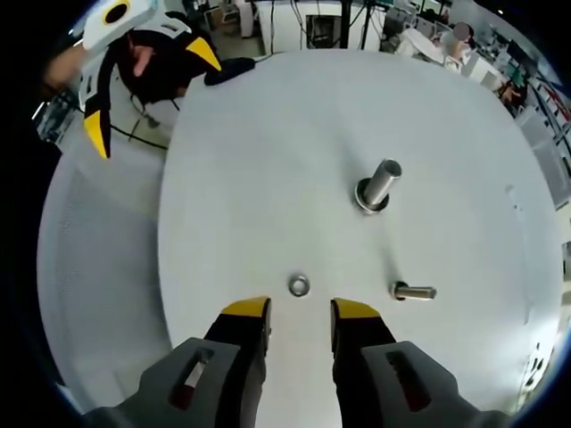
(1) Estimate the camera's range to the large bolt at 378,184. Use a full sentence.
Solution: The scene depth at the large bolt at 378,184 is 13.4 cm.
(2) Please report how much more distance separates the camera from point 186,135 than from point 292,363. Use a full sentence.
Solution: In this image, point 186,135 is behind point 292,363 by roughly 10.0 cm.
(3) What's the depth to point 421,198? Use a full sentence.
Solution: The distance from the camera to point 421,198 is 18.0 cm.
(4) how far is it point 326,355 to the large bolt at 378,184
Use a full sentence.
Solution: The 3D distance between point 326,355 and the large bolt at 378,184 comes to 15.6 cm.
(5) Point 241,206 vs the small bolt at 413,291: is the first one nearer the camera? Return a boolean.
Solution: False
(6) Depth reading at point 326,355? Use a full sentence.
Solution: In this image, the depth of point 326,355 is roughly 13.8 cm.
